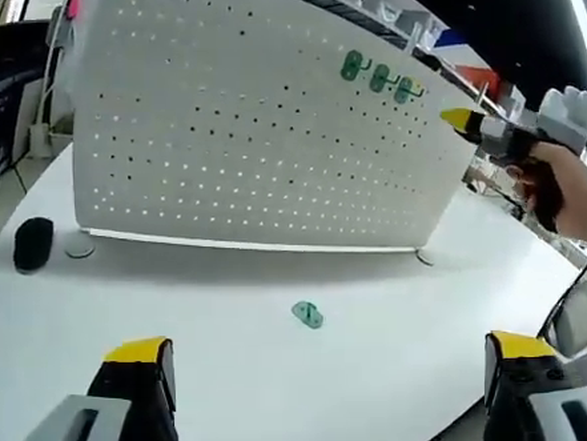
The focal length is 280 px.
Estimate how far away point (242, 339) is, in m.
0.295
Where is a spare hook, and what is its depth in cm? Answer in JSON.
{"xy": [306, 313], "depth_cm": 35.8}
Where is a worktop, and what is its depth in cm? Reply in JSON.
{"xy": [230, 383], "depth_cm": 23.8}
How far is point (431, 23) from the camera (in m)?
2.384
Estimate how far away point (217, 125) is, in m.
0.326
